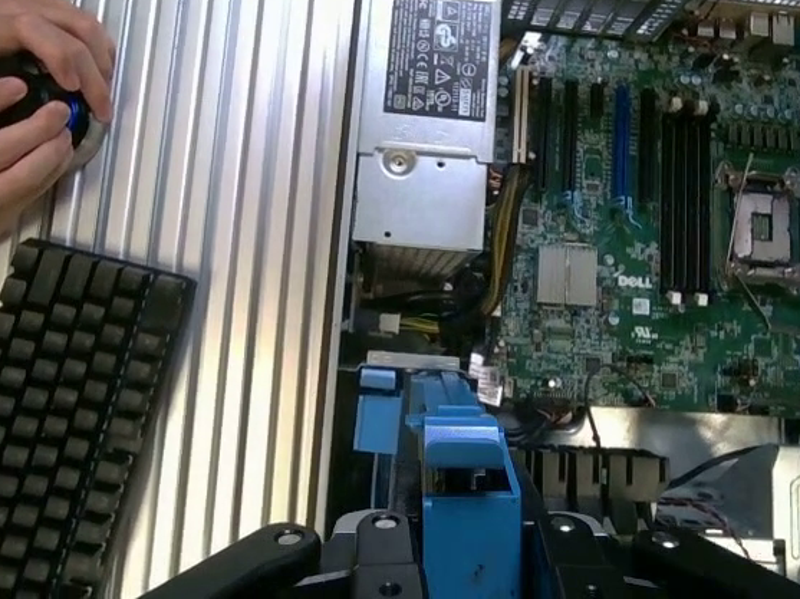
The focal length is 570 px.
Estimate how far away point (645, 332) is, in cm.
41.3
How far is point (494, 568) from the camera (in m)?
0.105
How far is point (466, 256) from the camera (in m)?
0.287
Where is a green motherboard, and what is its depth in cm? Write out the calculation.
Location: (695, 219)
Edges: (681, 409), (692, 42)
Apparent size = √((692 - 681)² + (409 - 42)²) = 367 px
True size ≈ 28.4 cm
Depth = focal length · true size / apparent size = 570 · 28.4 / 367 = 44.1 cm
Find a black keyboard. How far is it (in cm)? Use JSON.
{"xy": [61, 397], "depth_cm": 37.1}
